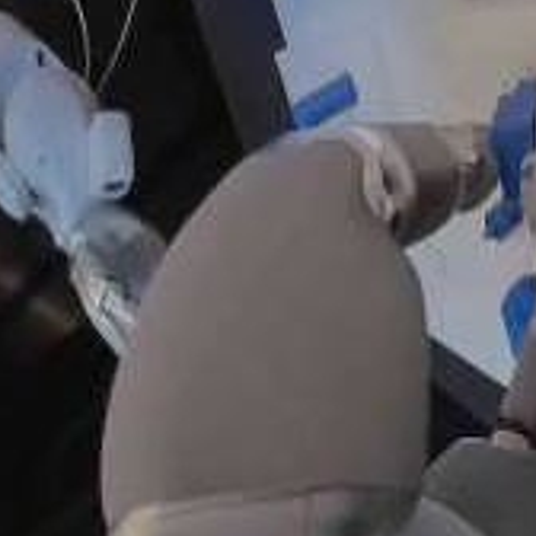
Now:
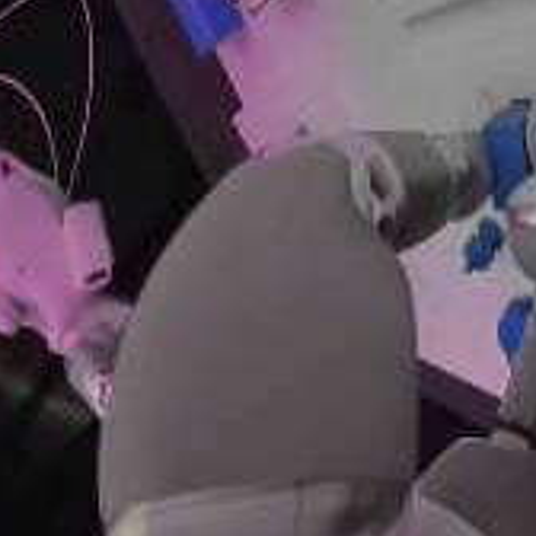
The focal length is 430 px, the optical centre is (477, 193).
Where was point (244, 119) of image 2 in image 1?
[286, 58]
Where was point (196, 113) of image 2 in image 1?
[235, 46]
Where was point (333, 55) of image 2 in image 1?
[390, 11]
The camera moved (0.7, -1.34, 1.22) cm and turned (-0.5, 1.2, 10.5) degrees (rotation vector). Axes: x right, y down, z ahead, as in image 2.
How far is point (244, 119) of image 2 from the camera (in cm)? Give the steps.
Same point in image 1: (286, 58)
Lens distortion: too large to triangulate
Depth ~ 30.0 cm
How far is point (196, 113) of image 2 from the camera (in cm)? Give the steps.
Same point in image 1: (235, 46)
Lens distortion: too large to triangulate
Depth ~ 42.5 cm
